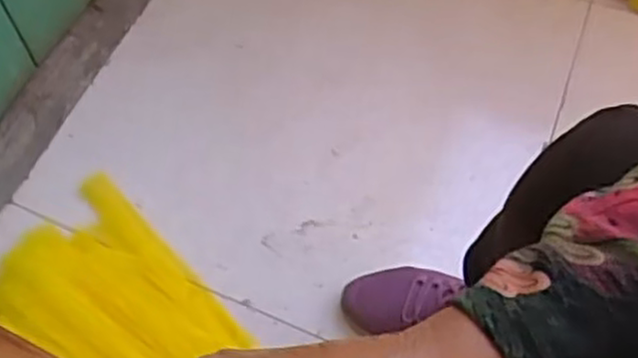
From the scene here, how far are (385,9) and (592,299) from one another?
2.756 ft

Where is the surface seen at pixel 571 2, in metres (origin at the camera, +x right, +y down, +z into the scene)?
(0.354, -0.254, 1.054)

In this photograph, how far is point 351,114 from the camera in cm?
99.4

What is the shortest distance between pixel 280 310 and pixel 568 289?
1.874 feet

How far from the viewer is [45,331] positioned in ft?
2.446

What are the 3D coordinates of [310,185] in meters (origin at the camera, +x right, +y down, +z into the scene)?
(-0.014, 0.007, 0.925)

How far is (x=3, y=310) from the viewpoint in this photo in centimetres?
77.2

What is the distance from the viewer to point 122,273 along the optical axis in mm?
816

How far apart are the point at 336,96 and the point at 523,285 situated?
0.743 metres

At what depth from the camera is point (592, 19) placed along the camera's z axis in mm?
1035

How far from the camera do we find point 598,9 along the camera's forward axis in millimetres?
1044

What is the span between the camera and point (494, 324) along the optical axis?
0.902 ft

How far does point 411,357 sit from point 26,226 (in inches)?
29.40

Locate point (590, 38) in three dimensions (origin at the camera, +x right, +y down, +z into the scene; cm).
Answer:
(36.8, -19.6, 102.8)

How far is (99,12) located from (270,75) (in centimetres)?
29.2

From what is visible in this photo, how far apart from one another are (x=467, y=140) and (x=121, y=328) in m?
0.491

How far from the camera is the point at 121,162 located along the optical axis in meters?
0.923

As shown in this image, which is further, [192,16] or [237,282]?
[192,16]

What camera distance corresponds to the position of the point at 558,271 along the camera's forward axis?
288mm

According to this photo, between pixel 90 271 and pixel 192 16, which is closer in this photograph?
pixel 90 271

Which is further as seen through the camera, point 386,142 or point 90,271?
point 386,142
